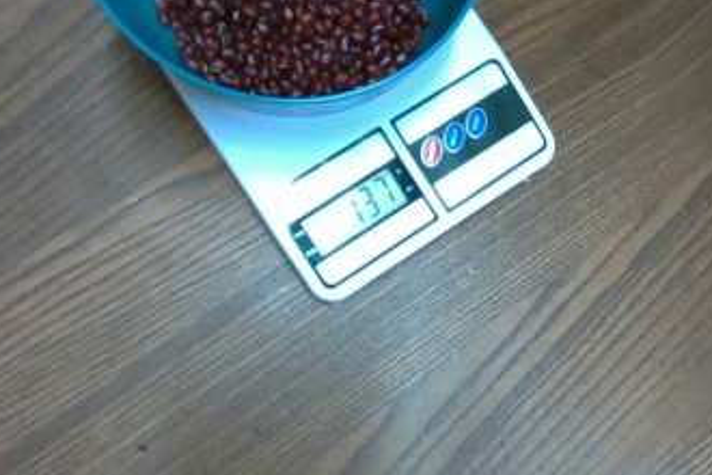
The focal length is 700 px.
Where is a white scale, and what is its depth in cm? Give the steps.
Position in the image: (365, 178)
Edges: (249, 195), (491, 35)
Span in the image = sqrt((491 - 249)^2 + (195 - 35)^2) = 290 px
Real span: about 15.1 cm
Distance = focal length * real span / span in the image = 700 * 15.1 / 290 = 36.4 cm
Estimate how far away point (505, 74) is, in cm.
37.4
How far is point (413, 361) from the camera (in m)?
0.37
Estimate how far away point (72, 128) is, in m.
0.35
